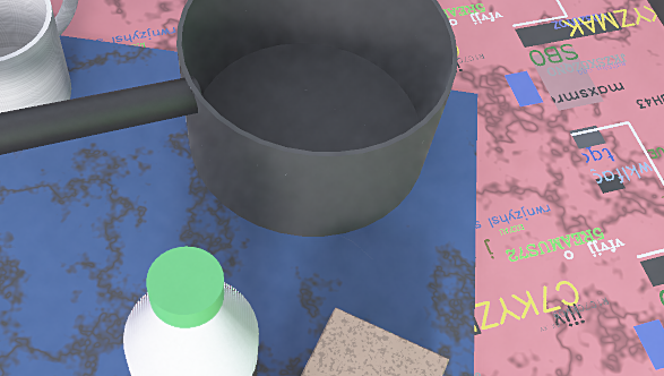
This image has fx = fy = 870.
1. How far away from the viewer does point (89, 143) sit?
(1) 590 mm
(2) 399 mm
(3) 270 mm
1
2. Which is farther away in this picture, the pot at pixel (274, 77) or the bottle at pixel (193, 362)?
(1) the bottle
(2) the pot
2
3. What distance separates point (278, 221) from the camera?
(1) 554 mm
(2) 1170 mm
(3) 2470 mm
1
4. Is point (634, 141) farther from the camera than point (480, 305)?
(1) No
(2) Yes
2
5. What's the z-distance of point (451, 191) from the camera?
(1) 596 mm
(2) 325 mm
1
